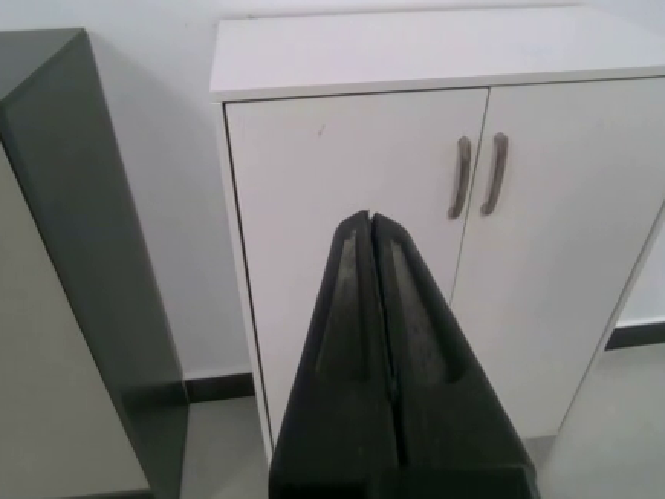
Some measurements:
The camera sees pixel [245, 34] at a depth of 59.8cm.
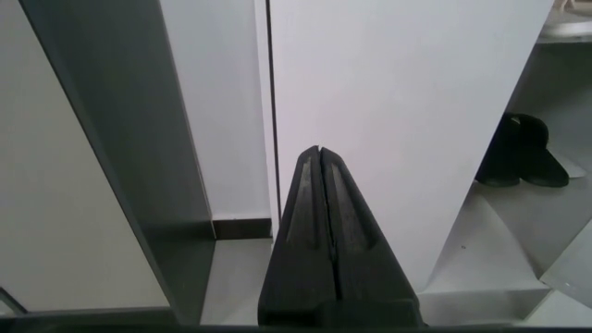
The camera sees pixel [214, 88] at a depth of 57.2cm.
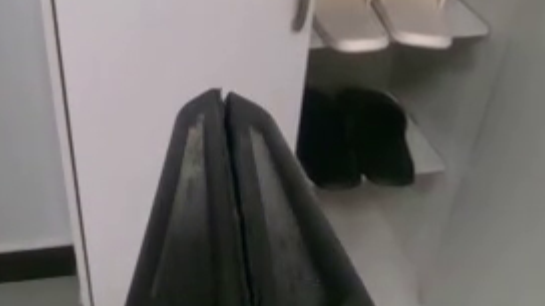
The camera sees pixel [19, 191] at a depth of 102.1cm.
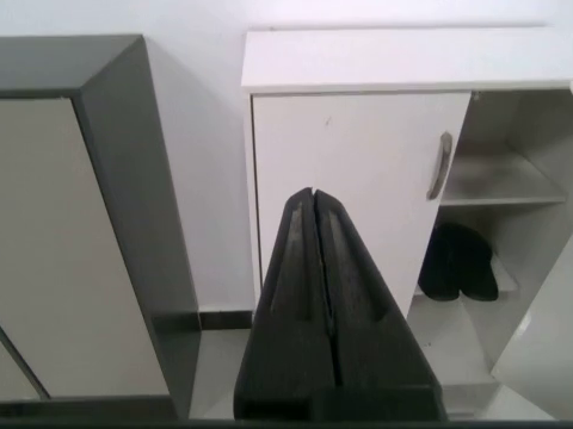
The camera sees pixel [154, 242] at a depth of 68.2cm.
